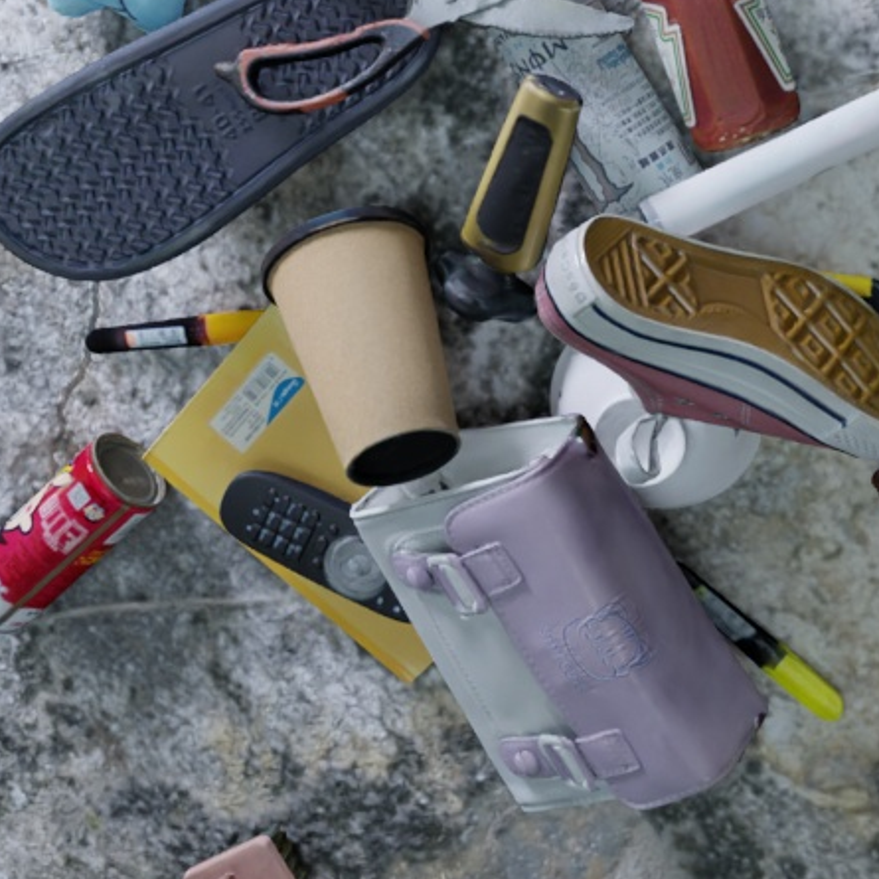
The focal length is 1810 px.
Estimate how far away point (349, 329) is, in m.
0.897
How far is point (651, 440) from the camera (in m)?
0.930
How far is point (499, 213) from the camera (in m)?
0.899
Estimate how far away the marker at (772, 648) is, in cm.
100.0
